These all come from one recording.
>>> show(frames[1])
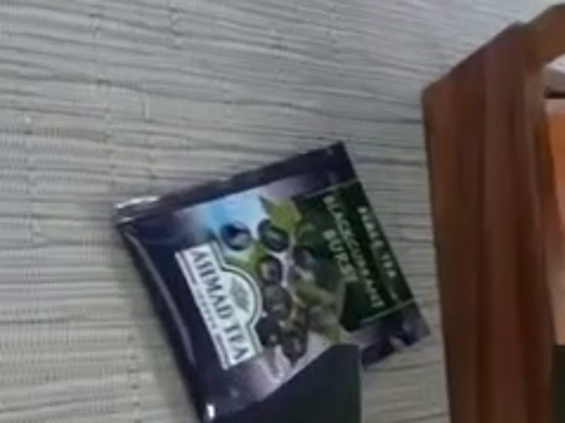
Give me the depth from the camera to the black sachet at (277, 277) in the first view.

Approximately 21.8 centimetres.

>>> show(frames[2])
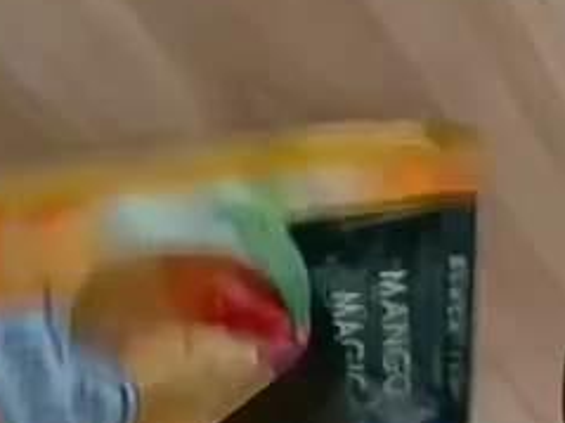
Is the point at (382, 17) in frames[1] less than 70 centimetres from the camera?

Yes.

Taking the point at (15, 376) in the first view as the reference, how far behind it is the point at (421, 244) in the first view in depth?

Approximately 6.8 centimetres.

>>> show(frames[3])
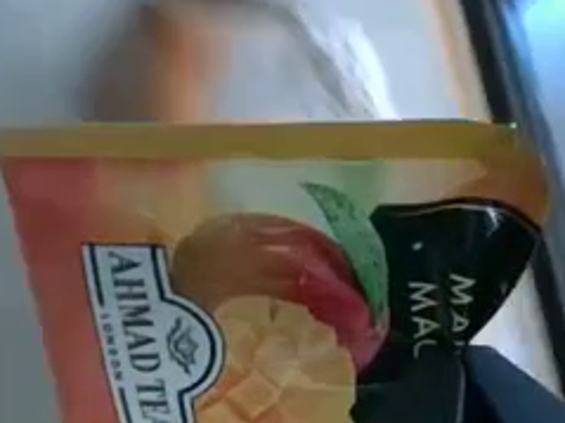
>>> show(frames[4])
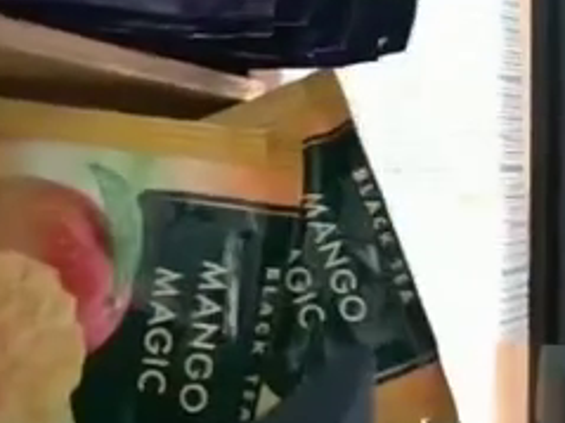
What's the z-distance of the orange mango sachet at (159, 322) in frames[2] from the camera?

Approximately 10.6 centimetres.

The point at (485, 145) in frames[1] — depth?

Approximately 24.0 centimetres.

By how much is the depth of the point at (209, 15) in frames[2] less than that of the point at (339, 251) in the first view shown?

14.0 centimetres.

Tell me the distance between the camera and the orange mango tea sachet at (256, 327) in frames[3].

Approximately 12.0 centimetres.

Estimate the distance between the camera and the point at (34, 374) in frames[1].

Approximately 18.2 centimetres.

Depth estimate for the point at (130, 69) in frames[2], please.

Approximately 9.2 centimetres.

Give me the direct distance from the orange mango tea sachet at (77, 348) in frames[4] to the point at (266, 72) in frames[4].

Approximately 5.4 centimetres.

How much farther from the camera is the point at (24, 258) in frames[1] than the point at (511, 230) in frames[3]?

8.6 centimetres.

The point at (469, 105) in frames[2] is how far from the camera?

Approximately 9.5 centimetres.

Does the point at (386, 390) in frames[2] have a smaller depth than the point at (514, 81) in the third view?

Yes.

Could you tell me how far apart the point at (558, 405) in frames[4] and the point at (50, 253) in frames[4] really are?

Approximately 7.6 centimetres.

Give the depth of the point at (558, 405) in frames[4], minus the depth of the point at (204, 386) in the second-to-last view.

-3.6 centimetres.

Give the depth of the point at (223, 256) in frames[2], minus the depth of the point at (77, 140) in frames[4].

-2.3 centimetres.

